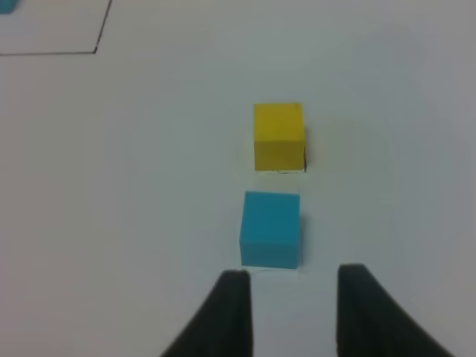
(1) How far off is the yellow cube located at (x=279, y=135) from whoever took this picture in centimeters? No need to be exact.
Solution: 42
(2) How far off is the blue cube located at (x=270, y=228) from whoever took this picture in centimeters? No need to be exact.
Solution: 37
